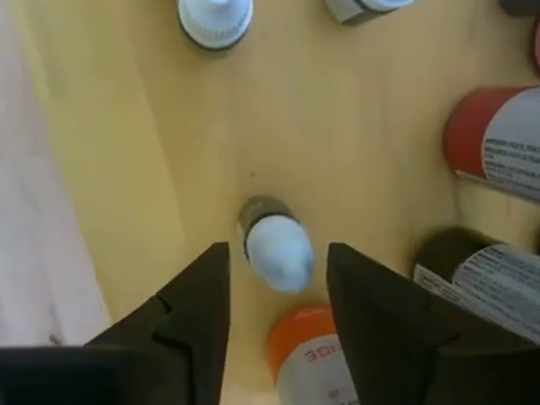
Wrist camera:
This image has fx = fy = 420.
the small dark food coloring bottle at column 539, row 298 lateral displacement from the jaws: right by 0.068 meters
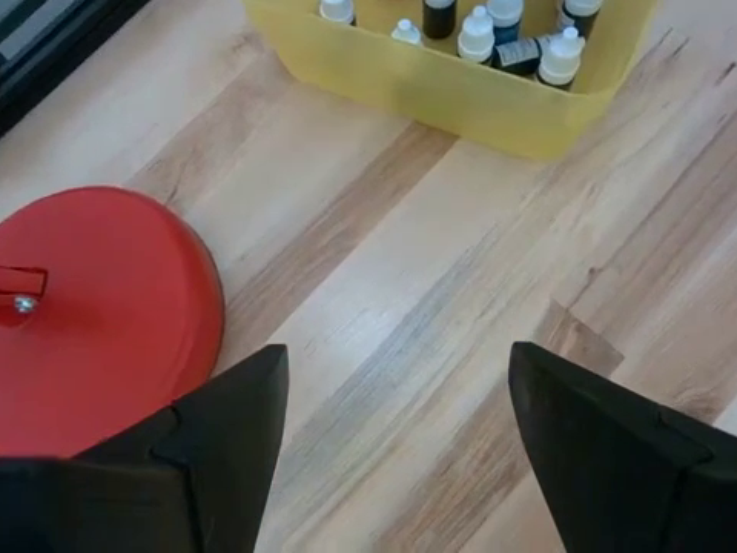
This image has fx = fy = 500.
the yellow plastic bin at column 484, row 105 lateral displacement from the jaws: right by 0.048 meters
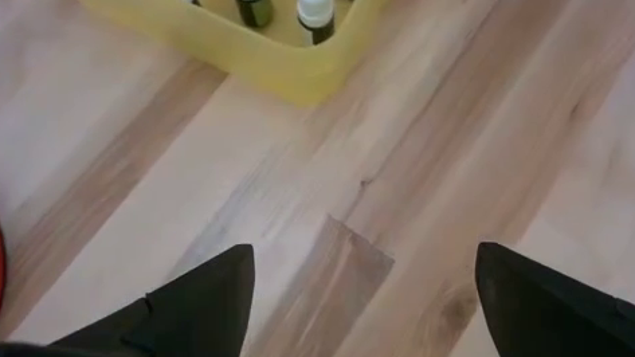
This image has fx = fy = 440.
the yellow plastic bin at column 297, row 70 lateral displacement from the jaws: left by 0.025 meters
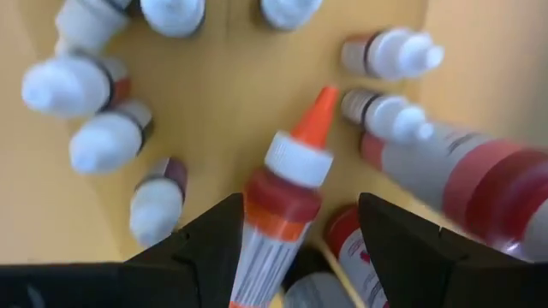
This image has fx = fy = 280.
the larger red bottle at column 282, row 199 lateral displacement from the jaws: left by 0.007 meters
